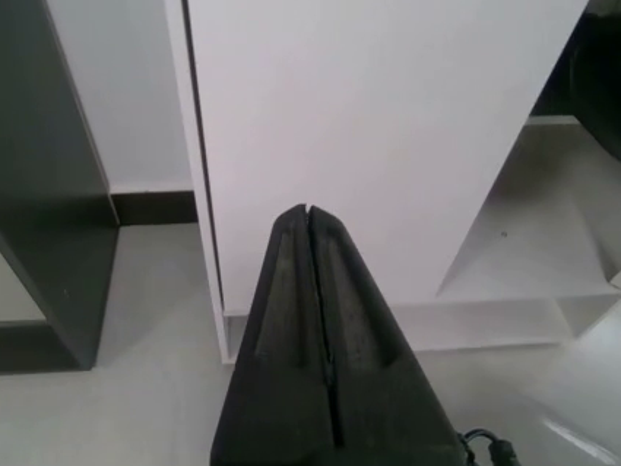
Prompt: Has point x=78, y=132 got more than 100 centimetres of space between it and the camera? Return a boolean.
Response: False

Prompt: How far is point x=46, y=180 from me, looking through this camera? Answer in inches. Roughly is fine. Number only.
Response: 20

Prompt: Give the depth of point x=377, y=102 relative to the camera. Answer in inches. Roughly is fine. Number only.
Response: 14

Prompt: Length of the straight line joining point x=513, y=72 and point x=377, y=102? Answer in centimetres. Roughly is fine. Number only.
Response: 10

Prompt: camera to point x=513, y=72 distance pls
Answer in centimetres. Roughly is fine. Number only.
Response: 35

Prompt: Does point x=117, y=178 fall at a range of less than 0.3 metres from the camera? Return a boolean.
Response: False

